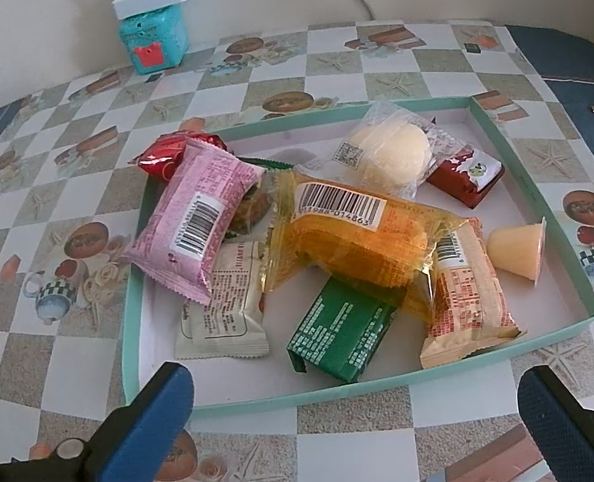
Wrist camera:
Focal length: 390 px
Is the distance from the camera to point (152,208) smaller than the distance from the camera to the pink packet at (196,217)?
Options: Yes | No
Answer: No
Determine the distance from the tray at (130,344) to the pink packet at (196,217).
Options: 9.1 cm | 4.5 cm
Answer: 9.1 cm
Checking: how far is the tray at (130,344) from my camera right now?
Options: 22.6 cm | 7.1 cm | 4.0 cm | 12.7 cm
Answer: 22.6 cm
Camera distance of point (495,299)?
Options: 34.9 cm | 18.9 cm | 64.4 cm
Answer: 18.9 cm
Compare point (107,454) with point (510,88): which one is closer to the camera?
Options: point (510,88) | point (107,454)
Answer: point (107,454)
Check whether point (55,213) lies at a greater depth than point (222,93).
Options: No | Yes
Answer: No
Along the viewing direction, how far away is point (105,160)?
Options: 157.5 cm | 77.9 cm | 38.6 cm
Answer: 38.6 cm
